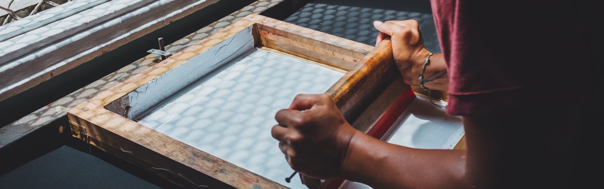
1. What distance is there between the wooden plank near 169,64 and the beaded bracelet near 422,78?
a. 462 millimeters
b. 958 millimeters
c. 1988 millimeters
a. 462 millimeters
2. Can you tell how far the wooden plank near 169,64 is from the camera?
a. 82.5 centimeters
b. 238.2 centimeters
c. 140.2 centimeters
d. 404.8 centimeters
c. 140.2 centimeters
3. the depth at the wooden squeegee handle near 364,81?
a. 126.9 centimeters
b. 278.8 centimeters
a. 126.9 centimeters
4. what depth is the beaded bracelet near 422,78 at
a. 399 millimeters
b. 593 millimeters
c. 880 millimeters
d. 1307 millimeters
d. 1307 millimeters
